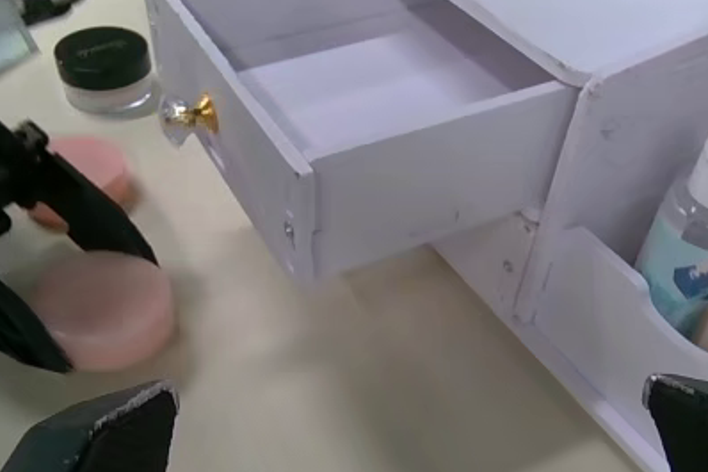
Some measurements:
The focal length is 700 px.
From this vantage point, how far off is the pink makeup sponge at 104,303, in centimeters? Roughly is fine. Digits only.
28

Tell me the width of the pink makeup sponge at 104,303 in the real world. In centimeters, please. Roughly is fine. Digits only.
5

